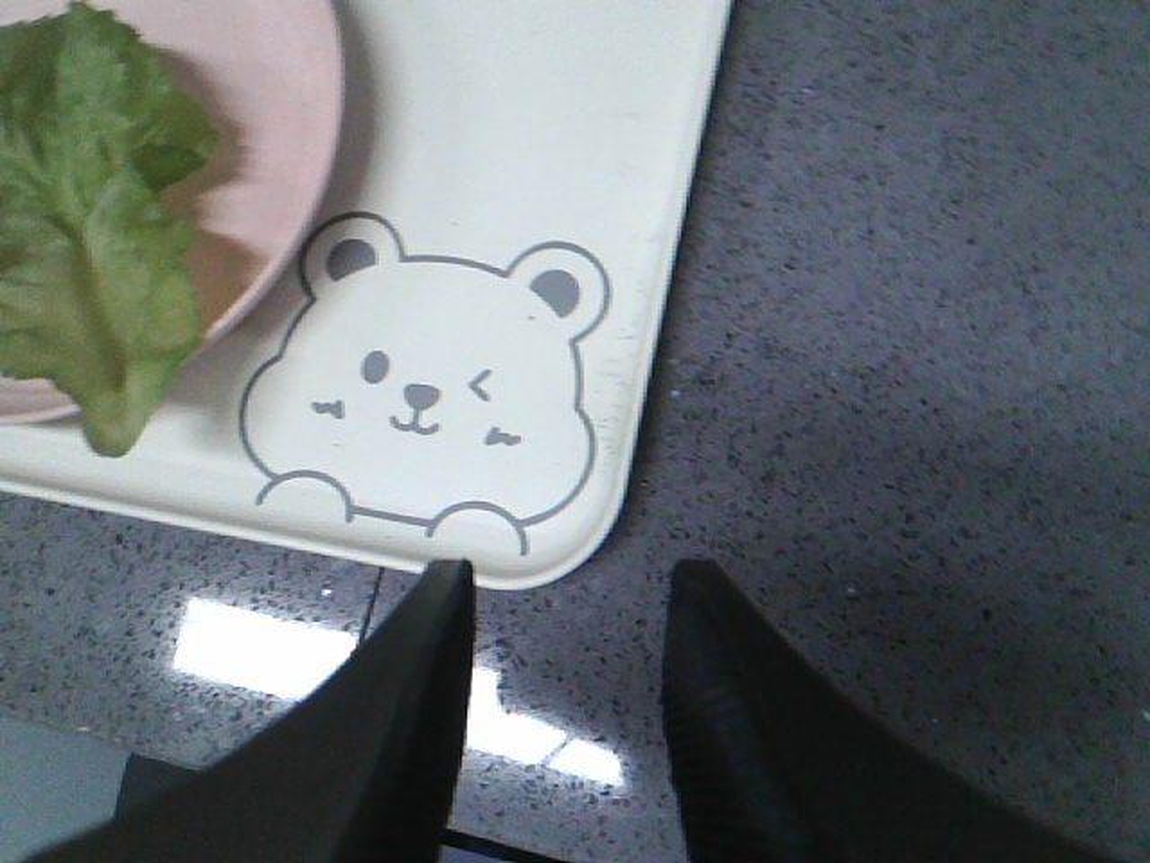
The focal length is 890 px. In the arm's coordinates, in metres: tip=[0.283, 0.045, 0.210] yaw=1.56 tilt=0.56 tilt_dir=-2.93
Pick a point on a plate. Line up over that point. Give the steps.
Plate: at (261, 63)
Spot straight below the gripper: (634, 588)
Error right in the image ≈ -0.132 m
Error up in the image ≈ 0.179 m
Image right, in the arm's axes = (cos(yaw), sin(yaw)) = (cos(1.56), sin(1.56)) = (0.011, 1.000)
Image up, in the arm's axes = (-sin(yaw), cos(yaw)) = (-1.000, 0.011)
Move = error right * image right + error up * image up = -0.132 * (0.011, 1.000) + 0.179 * (-1.000, 0.011) = (-0.180, -0.130) m
New position = tip + move = (0.283, 0.045) + (-0.180, -0.130) = (0.103, -0.085) m
Length of the move = sqrt((-0.180)^2 + (-0.130)^2) = 0.222 m
Lined up already (within 0.02 m)? 0.222 >= 0.02, so no
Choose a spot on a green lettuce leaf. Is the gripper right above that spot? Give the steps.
Green lettuce leaf: at (101, 130)
Spot straight below the gripper: (634, 588)
Error right in the image ≈ -0.166 m
Error up in the image ≈ 0.138 m
Image right, in the arm's axes = (cos(yaw), sin(yaw)) = (cos(1.56), sin(1.56)) = (0.011, 1.000)
Image up, in the arm's axes = (-sin(yaw), cos(yaw)) = (-1.000, 0.011)
Move = error right * image right + error up * image up = -0.166 * (0.011, 1.000) + 0.138 * (-1.000, 0.011) = (-0.140, -0.164) m
New position = tip + move = (0.283, 0.045) + (-0.140, -0.164) = (0.143, -0.119) m
Length of the move = sqrt((-0.140)^2 + (-0.164)^2) = 0.216 m
Lined up (within 0.02 m)? 0.216 >= 0.02, so no
